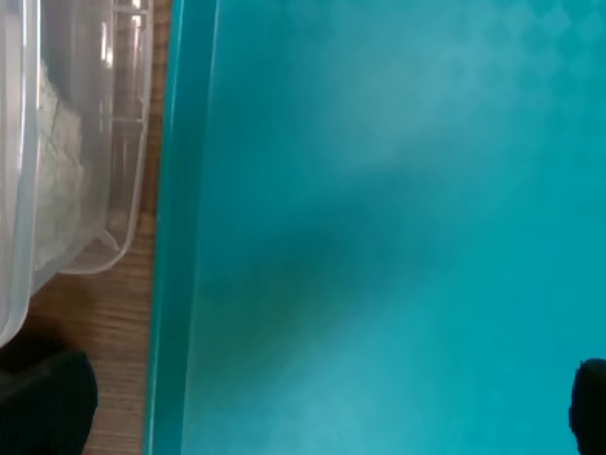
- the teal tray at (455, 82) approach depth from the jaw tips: 0.162 metres
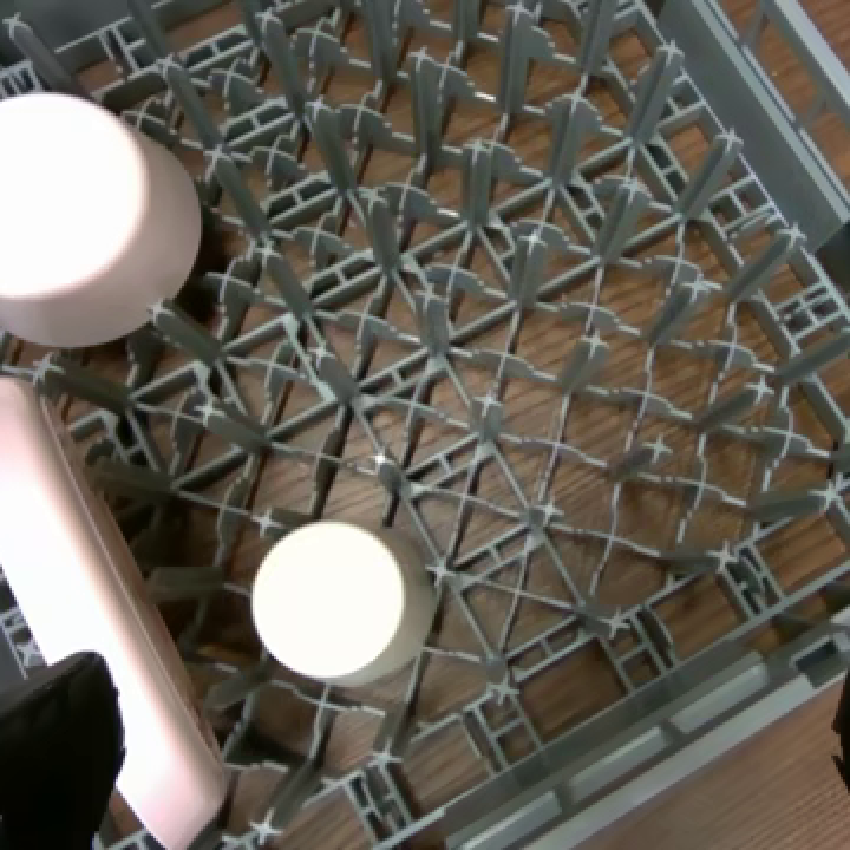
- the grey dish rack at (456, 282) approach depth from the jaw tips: 0.329 metres
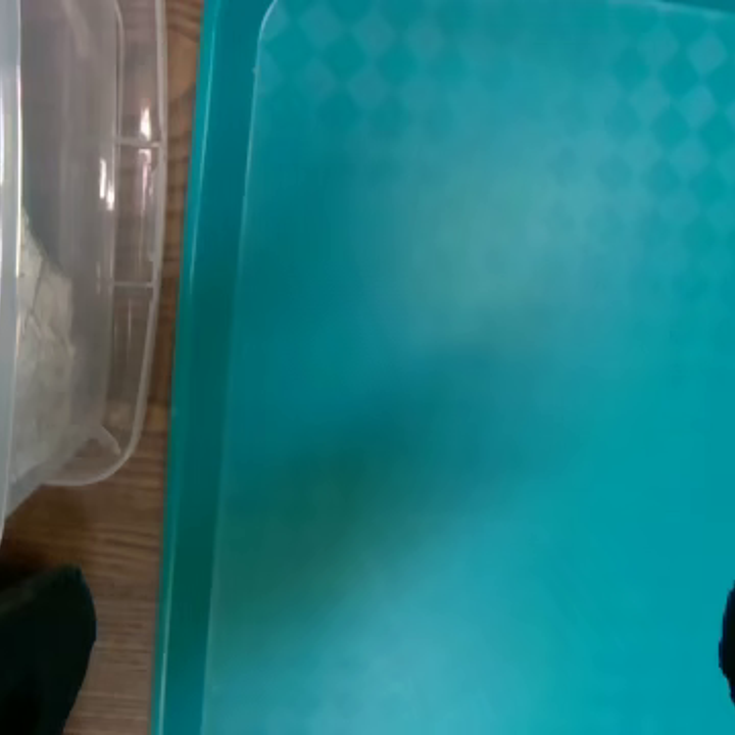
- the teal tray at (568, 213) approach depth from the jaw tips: 0.165 metres
